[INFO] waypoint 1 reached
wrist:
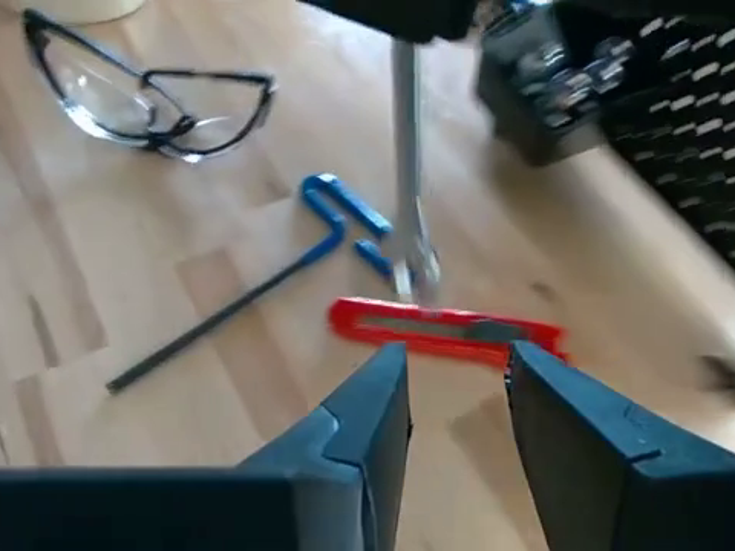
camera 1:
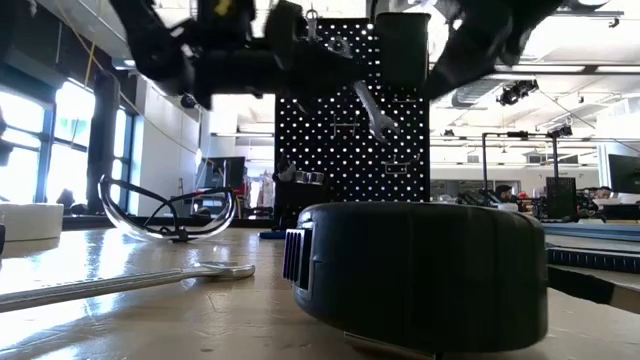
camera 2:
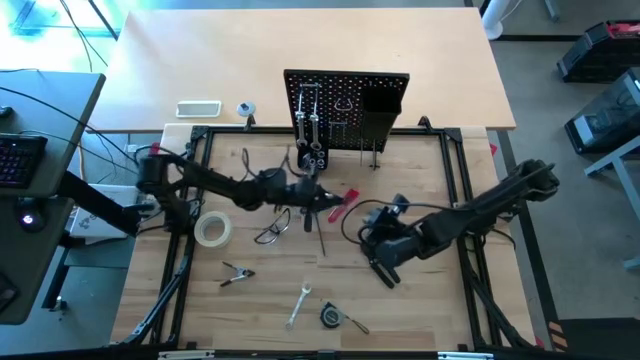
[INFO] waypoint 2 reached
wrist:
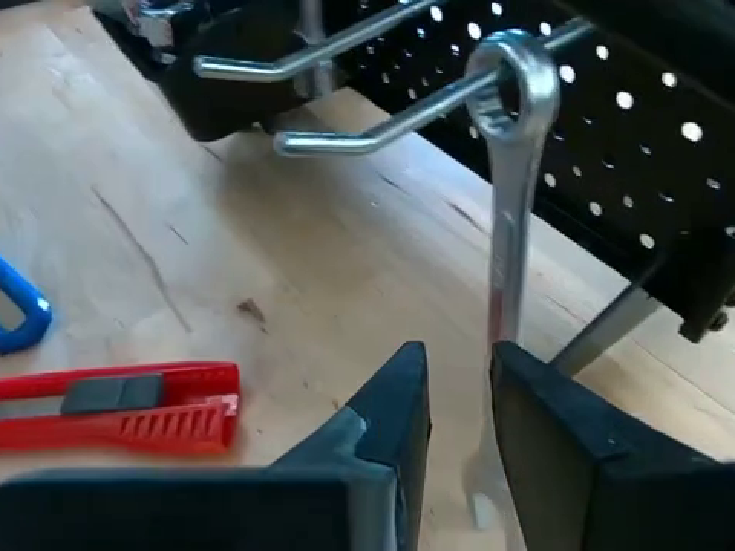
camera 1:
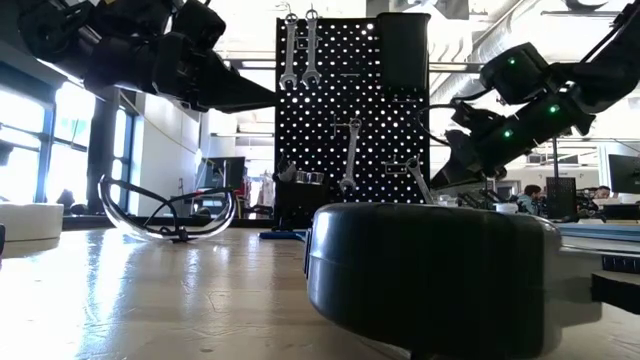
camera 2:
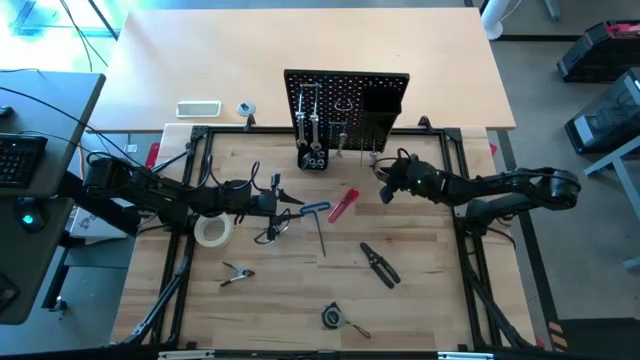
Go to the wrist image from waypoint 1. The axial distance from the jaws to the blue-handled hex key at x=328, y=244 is 21 centimeters.
